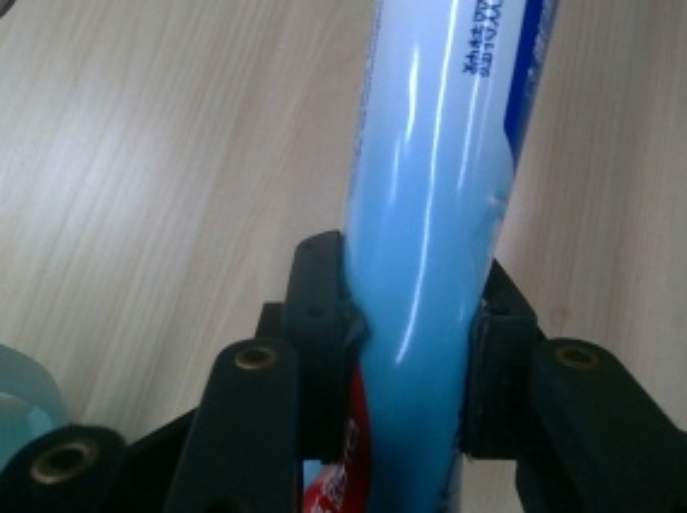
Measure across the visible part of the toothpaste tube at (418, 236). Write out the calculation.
Physical size ~ 2.2 cm
Edges: (348, 227), (491, 247)
Apparent size = sqrt((491 - 348)**2 + (247 - 227)**2) = 144 px
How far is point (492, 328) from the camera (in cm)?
7.8
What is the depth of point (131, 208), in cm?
23.7
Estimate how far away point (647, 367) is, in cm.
14.8
